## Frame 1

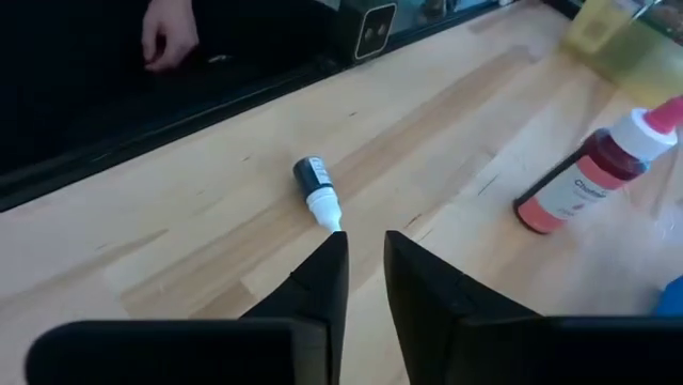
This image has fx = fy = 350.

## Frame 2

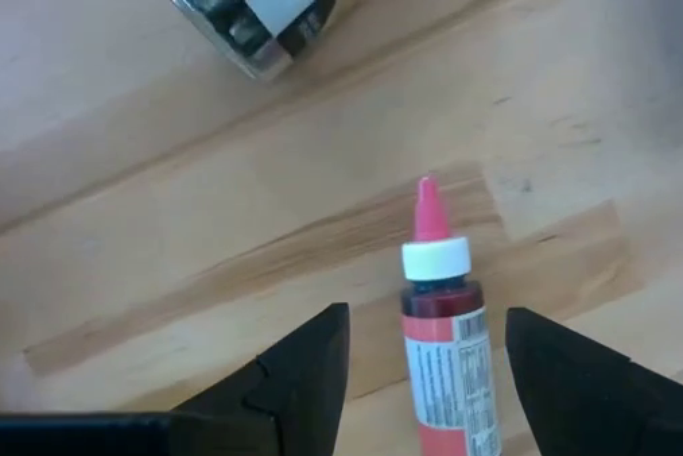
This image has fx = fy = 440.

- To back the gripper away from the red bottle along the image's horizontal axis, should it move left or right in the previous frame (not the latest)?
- Left
